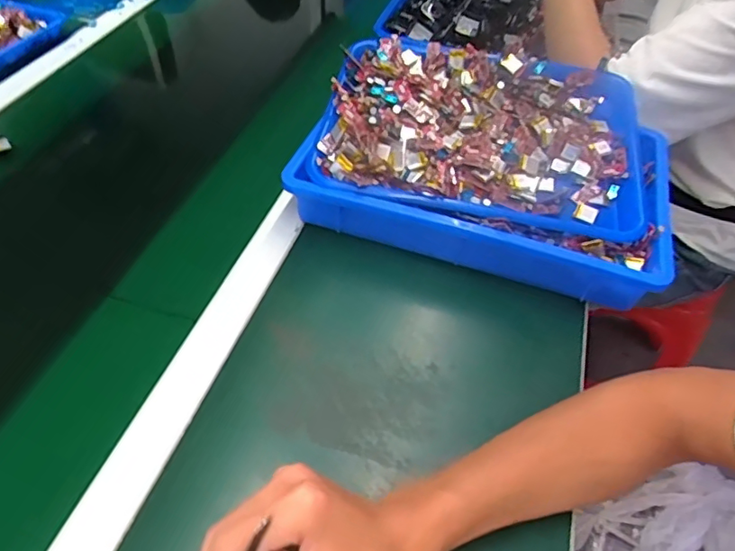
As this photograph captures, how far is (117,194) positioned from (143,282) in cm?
25.2

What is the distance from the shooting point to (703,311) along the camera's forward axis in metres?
0.984

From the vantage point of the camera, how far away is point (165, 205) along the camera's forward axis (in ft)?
5.418

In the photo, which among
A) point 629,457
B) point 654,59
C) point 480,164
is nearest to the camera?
point 629,457

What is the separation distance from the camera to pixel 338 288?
53.3cm

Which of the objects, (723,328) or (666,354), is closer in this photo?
(666,354)

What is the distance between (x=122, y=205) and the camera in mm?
1528

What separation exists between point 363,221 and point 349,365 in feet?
0.479

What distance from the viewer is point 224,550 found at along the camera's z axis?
11.36 inches

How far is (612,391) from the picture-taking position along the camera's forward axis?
406mm

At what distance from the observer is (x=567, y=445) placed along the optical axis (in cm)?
37.9

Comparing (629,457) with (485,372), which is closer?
(629,457)

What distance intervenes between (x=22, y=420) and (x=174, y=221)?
116.9cm

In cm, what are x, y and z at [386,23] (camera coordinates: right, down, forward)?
(2.8, -37.0, 80.4)

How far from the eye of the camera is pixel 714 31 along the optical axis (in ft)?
1.966

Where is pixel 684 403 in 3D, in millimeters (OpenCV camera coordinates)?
(226, 91, 390)

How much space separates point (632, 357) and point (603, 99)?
0.941 m

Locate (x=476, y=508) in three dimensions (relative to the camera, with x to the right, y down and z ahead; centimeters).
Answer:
(7.1, 15.1, 35.4)

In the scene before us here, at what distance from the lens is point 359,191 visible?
0.518 metres

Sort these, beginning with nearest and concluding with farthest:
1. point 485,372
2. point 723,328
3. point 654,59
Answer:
point 485,372, point 654,59, point 723,328

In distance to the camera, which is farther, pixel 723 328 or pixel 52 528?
pixel 723 328

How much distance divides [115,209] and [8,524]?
112.8 centimetres

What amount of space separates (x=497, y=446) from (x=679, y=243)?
60.0cm
